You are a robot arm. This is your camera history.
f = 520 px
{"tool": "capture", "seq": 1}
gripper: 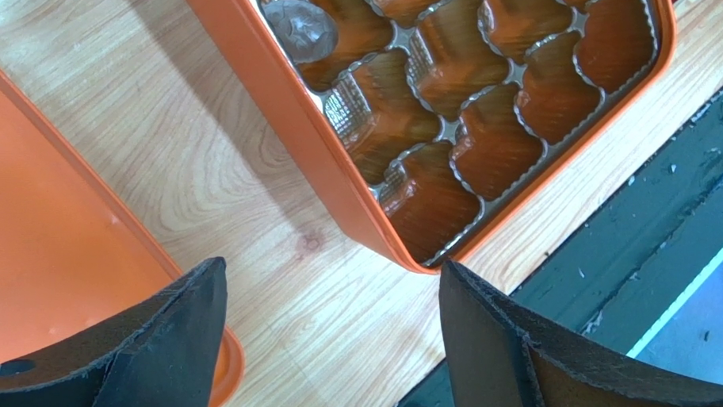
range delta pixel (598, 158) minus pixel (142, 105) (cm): 13.4
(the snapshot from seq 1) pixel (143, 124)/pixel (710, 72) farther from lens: pixel (710, 72)
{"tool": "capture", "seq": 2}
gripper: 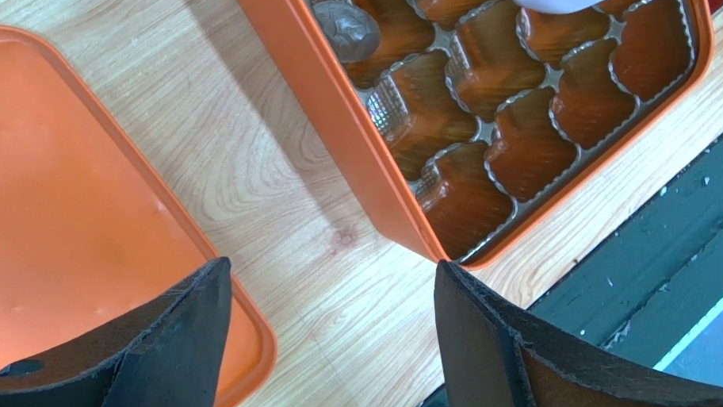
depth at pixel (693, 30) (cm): 26.2
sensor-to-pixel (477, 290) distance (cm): 11.5
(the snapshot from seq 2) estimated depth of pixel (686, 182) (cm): 36.6
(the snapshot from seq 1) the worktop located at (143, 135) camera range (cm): 20.7
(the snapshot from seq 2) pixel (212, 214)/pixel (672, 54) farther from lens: pixel (672, 54)
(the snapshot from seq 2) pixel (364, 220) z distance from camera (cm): 26.3
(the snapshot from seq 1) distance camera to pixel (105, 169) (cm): 20.2
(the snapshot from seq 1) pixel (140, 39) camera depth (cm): 19.9
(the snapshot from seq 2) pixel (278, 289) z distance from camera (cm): 25.0
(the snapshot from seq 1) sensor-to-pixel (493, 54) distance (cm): 22.8
